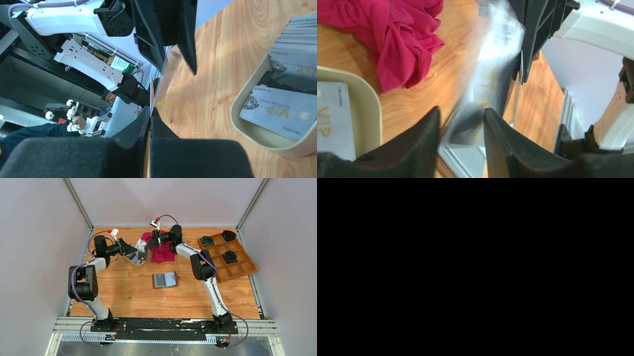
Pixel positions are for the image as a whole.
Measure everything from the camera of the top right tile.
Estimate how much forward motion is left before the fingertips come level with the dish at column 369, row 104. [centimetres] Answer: 5.7
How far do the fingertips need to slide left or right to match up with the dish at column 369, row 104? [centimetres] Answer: 9.4 left
